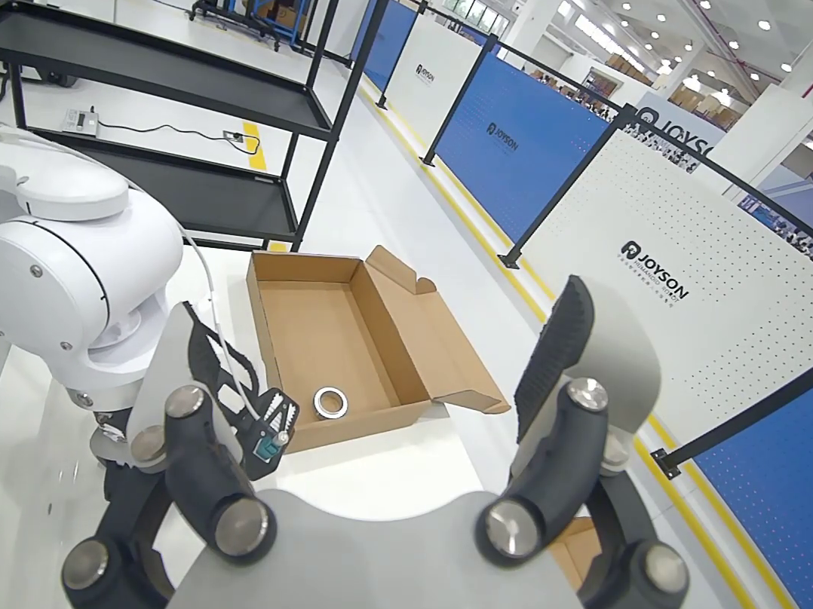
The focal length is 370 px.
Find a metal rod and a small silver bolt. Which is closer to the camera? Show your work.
Metal rod: pixel (490, 41), depth ≈ 244.1 cm
Small silver bolt: pixel (88, 558), depth ≈ 6.1 cm
Depths: 6.1 < 244.1
Closer: small silver bolt
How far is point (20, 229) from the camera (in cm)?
17.8
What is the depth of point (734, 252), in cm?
143.3
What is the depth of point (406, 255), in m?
1.79
